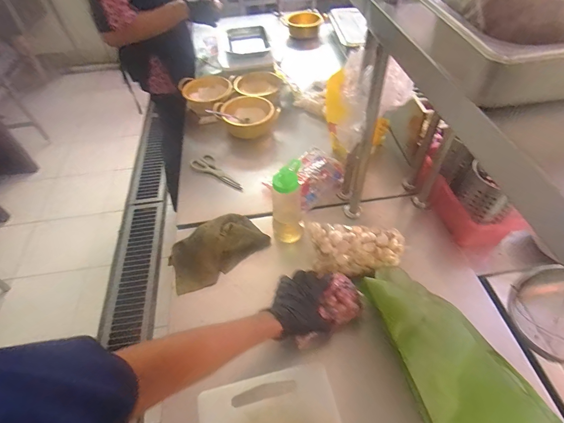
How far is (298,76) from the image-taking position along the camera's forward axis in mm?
1323

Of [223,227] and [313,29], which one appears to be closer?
[223,227]

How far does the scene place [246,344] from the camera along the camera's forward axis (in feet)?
1.598

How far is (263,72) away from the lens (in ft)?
4.048

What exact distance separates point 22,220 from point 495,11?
243.8 centimetres

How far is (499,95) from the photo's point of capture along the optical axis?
0.280 meters

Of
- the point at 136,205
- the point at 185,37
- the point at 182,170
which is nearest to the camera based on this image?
the point at 182,170

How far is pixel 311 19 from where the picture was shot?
5.059 feet

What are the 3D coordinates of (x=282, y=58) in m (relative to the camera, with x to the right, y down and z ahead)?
(0.000, -0.629, 1.295)

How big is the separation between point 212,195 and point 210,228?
0.179m

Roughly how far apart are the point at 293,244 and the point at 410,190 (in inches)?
14.77

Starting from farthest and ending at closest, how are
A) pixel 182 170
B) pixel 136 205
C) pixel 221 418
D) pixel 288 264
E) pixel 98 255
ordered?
pixel 136 205 → pixel 98 255 → pixel 182 170 → pixel 288 264 → pixel 221 418

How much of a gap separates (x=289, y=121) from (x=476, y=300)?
2.592 feet

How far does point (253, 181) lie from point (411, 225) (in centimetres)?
47.2

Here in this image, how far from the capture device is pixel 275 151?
111.1 cm

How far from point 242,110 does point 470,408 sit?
101.4cm

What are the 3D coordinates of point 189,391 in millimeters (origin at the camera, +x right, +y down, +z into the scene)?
(-177, 343, 602)

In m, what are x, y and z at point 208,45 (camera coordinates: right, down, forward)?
(-0.332, -0.754, 1.431)

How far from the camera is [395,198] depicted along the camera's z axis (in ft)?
3.014

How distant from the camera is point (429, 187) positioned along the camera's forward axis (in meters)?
0.820

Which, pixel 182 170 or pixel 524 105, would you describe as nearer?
pixel 524 105

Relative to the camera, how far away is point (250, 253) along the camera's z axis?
0.785 meters
